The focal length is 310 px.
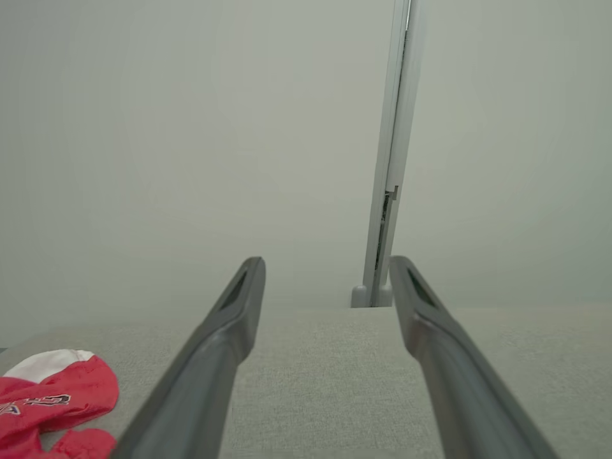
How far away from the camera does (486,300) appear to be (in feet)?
2.738

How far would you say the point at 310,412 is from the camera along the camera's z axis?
268 mm

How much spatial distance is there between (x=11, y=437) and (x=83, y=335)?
18.1cm

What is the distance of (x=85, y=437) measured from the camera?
0.777ft

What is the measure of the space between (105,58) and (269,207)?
0.404 metres

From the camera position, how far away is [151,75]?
2.031 feet

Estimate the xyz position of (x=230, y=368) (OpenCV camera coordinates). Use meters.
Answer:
(-0.018, 0.033, 0.074)

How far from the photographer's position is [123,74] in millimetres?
614

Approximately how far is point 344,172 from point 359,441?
55.2 centimetres

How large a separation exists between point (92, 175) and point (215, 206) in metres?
0.245

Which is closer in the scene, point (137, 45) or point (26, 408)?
point (26, 408)

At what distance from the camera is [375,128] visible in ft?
2.229

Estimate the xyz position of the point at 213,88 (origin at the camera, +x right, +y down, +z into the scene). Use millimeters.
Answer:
(-180, -275, 634)

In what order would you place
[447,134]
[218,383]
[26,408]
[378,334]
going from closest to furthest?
1. [218,383]
2. [26,408]
3. [378,334]
4. [447,134]

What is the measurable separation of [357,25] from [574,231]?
2.516 ft

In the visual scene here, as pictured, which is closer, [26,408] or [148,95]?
[26,408]

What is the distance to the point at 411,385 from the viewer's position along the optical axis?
298mm

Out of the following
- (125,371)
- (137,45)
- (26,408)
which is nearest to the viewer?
(26,408)

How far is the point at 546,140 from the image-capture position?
0.706 meters

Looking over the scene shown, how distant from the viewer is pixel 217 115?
649mm

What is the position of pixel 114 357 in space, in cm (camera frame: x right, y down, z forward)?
(-20.8, 13.9, 34.7)

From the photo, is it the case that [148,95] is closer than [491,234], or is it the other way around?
[148,95]

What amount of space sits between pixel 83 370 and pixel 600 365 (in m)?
0.572
